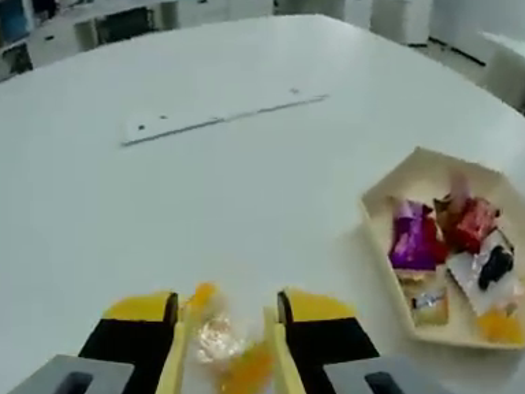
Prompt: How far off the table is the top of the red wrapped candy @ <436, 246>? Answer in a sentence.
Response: Measured up from the table, the highest point of the red wrapped candy @ <436, 246> is at 3.0 cm.

